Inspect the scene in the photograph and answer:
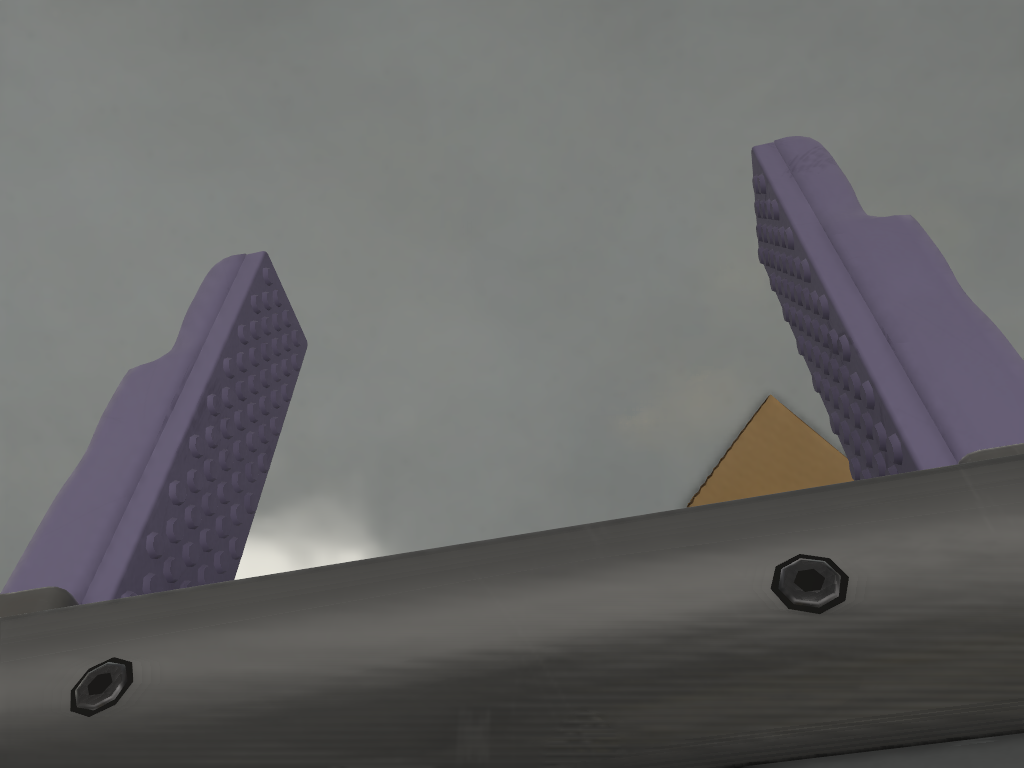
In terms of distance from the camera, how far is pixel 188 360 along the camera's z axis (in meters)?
0.12

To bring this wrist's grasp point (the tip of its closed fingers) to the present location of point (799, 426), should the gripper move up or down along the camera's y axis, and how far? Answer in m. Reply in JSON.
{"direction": "down", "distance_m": 0.035}

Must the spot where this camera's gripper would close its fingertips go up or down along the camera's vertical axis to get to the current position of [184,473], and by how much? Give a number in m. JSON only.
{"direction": "down", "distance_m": 0.033}

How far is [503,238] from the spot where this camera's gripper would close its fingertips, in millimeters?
120

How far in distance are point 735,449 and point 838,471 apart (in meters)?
0.03

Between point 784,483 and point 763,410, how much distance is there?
0.02 m

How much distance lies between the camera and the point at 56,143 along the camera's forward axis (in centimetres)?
27.7

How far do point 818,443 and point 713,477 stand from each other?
0.106 feet

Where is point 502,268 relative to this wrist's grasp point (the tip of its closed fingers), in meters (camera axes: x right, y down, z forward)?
(-0.003, -0.012, 0.120)

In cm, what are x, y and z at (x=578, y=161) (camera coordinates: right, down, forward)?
(1.9, -6.4, 26.2)

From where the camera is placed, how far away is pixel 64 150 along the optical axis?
277 mm

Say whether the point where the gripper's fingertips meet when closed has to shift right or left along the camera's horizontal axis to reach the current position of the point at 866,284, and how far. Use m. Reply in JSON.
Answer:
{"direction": "right", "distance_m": 0.040}

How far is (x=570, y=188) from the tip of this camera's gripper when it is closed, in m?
0.12

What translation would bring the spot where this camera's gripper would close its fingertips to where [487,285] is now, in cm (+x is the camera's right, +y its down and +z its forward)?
(-0.8, -0.8, 12.1)

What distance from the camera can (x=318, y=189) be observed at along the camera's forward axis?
0.27m

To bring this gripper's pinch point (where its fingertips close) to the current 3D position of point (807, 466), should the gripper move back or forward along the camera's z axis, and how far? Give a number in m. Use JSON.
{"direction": "forward", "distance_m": 0.120}

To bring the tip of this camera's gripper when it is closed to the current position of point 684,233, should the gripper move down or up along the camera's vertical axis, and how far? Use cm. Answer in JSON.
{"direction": "up", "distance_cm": 2.2}

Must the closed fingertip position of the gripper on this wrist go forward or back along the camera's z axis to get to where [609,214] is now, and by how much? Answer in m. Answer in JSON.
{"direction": "forward", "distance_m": 0.113}

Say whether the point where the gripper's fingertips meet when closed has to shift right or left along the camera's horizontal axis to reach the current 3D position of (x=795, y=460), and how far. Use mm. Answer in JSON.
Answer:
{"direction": "right", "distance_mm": 84}

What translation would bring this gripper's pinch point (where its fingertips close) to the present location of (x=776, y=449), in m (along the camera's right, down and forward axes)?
(0.079, 0.042, 0.120)
